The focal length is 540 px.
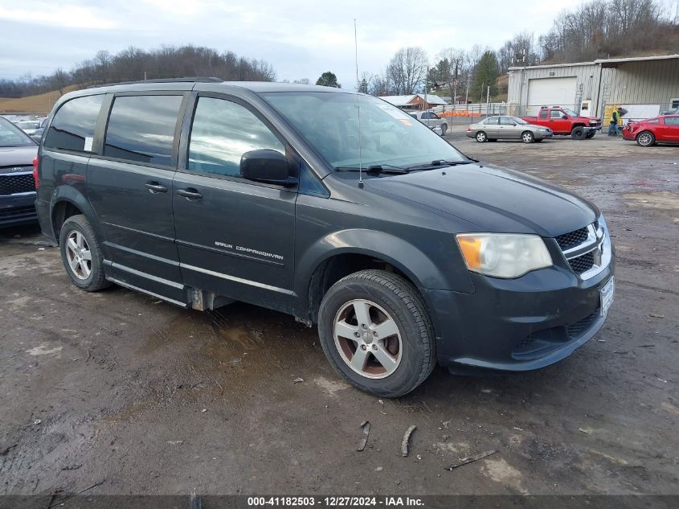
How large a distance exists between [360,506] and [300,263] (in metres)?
1.44

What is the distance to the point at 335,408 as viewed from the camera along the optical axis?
3133 millimetres

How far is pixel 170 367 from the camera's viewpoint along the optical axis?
3.66 metres

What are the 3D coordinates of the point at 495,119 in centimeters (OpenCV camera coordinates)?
(866, -750, 2975)

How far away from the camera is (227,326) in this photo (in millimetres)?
4301

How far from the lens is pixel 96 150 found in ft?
14.9

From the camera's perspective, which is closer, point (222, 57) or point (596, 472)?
point (596, 472)

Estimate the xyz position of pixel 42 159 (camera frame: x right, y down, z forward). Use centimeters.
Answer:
(-285, -91, 513)

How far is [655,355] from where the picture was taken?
145 inches

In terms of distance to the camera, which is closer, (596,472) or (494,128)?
(596,472)

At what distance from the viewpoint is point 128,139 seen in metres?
4.28

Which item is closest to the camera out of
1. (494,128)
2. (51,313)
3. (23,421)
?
(23,421)

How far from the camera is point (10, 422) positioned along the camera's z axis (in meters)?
3.03

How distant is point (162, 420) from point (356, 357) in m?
1.16

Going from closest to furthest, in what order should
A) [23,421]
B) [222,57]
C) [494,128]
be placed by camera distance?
1. [23,421]
2. [494,128]
3. [222,57]

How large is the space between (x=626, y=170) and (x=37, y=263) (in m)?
15.3

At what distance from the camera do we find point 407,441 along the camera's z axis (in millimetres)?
2811

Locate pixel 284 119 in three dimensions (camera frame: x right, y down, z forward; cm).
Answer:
(-35, -86, 342)

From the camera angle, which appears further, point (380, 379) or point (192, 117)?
point (192, 117)

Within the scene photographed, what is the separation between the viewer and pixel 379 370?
126 inches

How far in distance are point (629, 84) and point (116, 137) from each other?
170ft

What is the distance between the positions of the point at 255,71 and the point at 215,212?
35.5m

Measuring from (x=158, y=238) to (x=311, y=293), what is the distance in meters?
1.41
